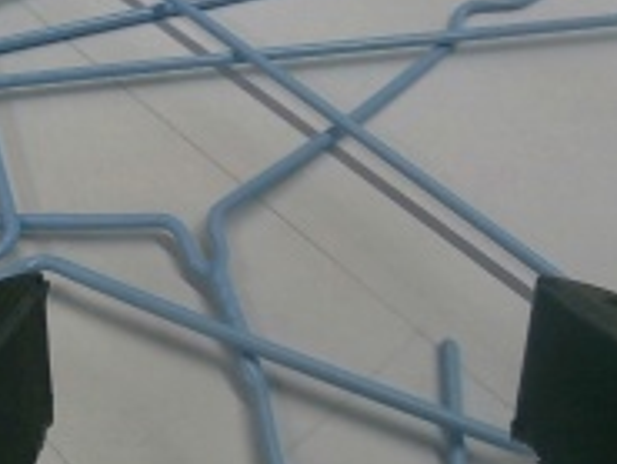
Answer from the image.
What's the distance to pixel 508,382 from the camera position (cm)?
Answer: Its depth is about 19.5 centimetres.
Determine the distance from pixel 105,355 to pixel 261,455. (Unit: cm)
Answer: Estimated: 4.8 centimetres.
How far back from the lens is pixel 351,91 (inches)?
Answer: It's 10.0 inches away.
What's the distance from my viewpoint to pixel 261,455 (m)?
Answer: It's roughly 0.172 metres from the lens.
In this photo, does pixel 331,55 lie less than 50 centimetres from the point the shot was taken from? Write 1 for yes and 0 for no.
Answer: 1
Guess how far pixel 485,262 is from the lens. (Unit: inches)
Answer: Somewhere near 8.6 inches.
